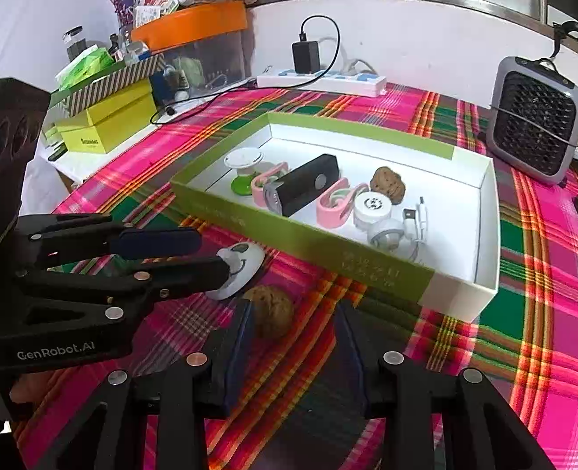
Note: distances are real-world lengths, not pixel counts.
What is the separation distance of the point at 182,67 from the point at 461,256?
0.619m

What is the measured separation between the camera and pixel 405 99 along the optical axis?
39.6 cm

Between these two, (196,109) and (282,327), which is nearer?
(282,327)

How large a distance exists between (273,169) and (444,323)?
179 mm

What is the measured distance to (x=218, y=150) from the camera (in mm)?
245

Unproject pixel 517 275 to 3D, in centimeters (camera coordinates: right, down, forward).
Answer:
(16.7, 2.9, 14.4)

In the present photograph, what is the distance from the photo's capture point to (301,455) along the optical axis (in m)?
0.098

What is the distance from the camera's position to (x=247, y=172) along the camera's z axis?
0.728 feet

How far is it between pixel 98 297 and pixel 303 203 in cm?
16.0

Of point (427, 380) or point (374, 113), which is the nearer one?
point (427, 380)

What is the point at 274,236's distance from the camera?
0.176m

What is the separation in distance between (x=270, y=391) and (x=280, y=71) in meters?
0.571

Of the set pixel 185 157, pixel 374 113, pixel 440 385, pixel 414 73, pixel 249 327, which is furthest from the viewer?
pixel 414 73

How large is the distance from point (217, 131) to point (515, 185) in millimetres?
387

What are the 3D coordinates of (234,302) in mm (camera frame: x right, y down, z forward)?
(-34, 43, 165)

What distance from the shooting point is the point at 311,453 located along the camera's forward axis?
0.098 metres

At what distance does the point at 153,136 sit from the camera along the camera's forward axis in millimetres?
400

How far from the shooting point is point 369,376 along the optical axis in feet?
0.234

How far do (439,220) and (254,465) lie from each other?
20.6 centimetres

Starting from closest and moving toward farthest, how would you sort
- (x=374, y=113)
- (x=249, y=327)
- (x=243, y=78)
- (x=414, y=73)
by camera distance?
(x=249, y=327) → (x=374, y=113) → (x=414, y=73) → (x=243, y=78)

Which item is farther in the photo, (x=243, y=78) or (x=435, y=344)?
(x=243, y=78)

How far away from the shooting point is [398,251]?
0.571 feet

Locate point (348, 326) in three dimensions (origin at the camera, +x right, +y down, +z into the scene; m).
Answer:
(0.023, 0.035, 0.097)
